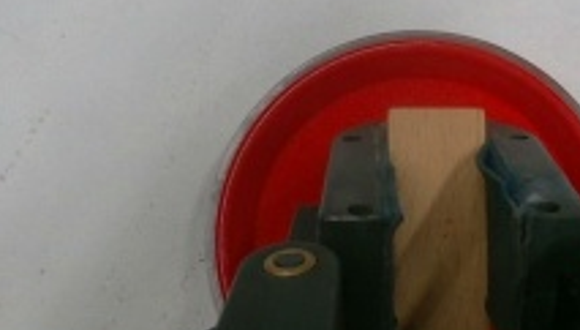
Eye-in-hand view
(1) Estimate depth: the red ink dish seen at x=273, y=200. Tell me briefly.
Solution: The depth is 4 inches.
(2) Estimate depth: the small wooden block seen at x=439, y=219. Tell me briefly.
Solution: The depth is 4 inches.
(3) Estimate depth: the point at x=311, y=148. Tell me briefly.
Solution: The depth is 5 inches.
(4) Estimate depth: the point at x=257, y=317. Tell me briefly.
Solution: The depth is 3 inches.
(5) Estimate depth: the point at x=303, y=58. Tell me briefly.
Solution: The depth is 5 inches.
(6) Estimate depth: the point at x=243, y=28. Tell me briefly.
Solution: The depth is 5 inches.
